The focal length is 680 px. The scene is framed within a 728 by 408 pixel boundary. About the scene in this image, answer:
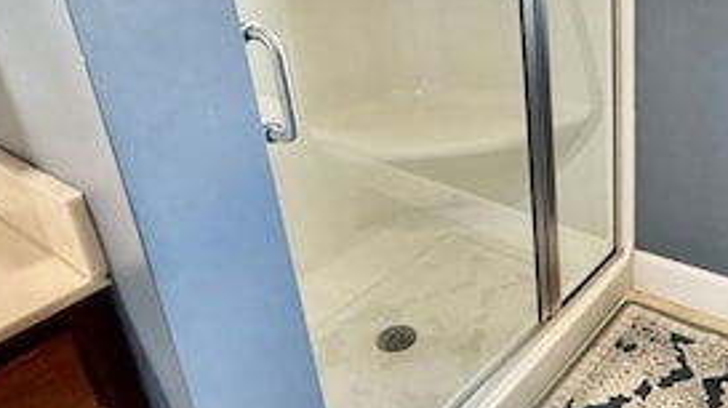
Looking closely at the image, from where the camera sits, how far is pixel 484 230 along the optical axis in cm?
216

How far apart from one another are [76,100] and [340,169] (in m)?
1.53

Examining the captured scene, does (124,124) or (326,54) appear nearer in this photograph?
(124,124)

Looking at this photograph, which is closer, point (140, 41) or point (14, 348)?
point (140, 41)

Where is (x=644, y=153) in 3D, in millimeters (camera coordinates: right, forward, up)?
(821, 1867, 142)

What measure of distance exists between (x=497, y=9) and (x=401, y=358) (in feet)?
3.30

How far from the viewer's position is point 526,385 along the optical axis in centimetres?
176

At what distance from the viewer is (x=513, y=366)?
5.87 ft

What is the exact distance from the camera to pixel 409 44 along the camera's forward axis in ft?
7.40

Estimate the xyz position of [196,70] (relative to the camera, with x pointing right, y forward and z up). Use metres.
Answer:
(-0.17, 0.78, 0.15)

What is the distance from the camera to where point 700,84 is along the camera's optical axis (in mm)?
1632

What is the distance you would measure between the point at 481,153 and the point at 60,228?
4.51ft

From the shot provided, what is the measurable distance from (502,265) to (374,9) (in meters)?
0.92

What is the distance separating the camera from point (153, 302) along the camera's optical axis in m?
0.86

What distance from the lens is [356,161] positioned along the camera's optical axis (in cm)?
229

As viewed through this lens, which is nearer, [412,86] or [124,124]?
[124,124]

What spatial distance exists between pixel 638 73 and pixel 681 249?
1.83ft

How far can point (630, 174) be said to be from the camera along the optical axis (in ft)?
6.32

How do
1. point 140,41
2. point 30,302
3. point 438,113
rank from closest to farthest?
point 140,41 → point 30,302 → point 438,113

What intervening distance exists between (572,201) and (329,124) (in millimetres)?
814

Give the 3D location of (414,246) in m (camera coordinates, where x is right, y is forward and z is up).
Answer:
(0.19, 2.29, -0.13)

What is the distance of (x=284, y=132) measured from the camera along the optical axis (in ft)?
3.84

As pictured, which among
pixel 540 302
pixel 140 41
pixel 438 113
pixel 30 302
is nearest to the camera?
pixel 140 41
